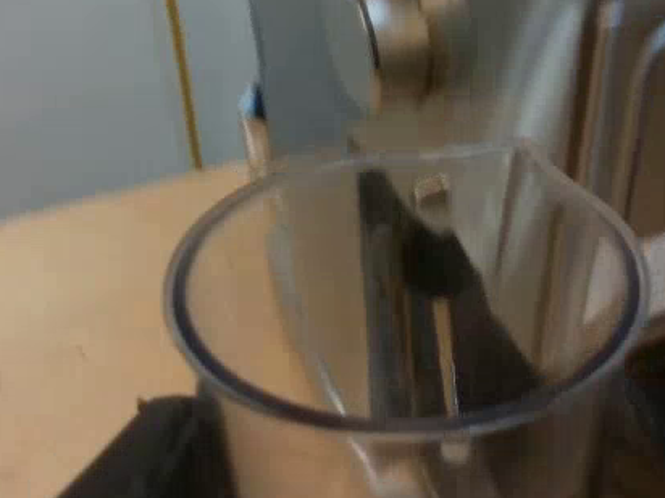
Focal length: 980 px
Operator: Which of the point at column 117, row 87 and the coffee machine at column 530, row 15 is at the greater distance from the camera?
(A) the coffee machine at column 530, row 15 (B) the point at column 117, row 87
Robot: (B) the point at column 117, row 87
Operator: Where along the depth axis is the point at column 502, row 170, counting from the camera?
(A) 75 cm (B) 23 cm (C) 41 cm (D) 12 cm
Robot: (D) 12 cm
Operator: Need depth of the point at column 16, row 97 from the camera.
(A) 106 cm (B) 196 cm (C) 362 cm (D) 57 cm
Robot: (A) 106 cm
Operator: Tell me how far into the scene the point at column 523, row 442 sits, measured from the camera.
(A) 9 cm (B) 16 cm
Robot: (A) 9 cm
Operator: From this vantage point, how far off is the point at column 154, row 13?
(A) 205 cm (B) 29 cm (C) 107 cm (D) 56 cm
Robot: (C) 107 cm
